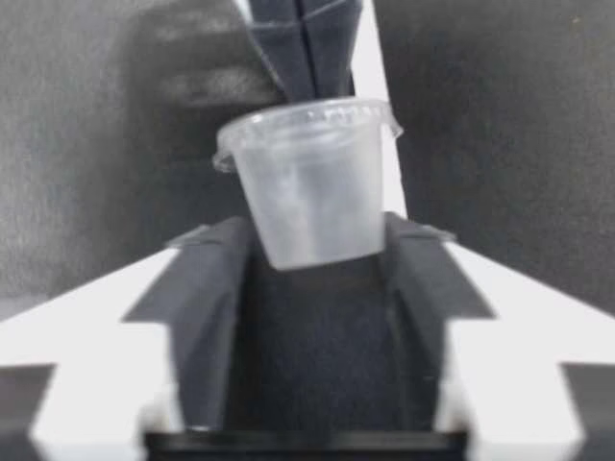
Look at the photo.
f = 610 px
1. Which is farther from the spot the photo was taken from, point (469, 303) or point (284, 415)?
point (284, 415)
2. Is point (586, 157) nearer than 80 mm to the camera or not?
no
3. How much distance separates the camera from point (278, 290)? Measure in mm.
approximately 159 mm
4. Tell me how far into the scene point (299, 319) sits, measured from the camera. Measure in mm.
approximately 156 mm
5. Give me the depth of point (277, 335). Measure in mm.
approximately 155 mm
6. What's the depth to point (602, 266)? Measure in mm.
approximately 151 mm
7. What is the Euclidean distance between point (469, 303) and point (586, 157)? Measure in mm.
approximately 104 mm
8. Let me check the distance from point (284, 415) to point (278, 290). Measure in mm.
approximately 31 mm
